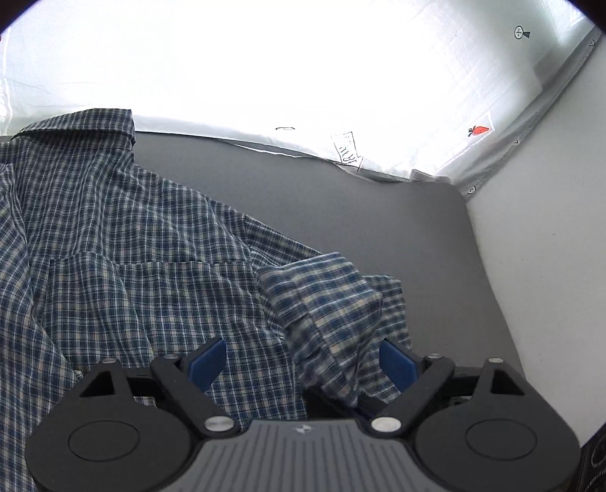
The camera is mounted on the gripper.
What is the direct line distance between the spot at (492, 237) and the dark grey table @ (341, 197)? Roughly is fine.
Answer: 40cm
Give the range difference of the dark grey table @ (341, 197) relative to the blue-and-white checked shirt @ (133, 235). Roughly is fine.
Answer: 20cm
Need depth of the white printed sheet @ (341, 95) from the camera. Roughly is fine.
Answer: 33cm
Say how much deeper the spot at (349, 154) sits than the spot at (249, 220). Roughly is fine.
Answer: 15cm
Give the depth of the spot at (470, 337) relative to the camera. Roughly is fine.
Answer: 40cm
